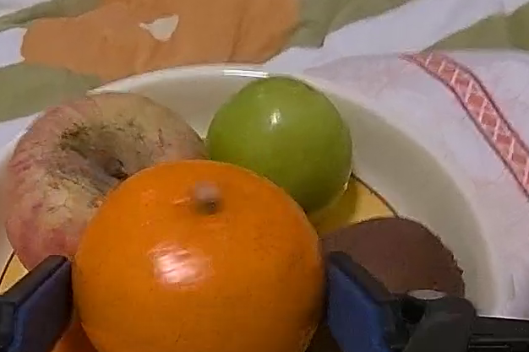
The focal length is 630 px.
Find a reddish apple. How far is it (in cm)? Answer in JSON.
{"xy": [73, 164], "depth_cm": 18.7}
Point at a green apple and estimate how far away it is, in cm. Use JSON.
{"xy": [281, 138], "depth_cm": 21.2}
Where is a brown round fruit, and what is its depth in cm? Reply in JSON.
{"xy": [401, 248], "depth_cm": 18.5}
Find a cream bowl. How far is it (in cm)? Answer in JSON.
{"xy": [428, 148], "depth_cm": 22.3}
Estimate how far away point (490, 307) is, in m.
0.176
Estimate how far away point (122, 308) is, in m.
0.126
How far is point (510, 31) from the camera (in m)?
0.533
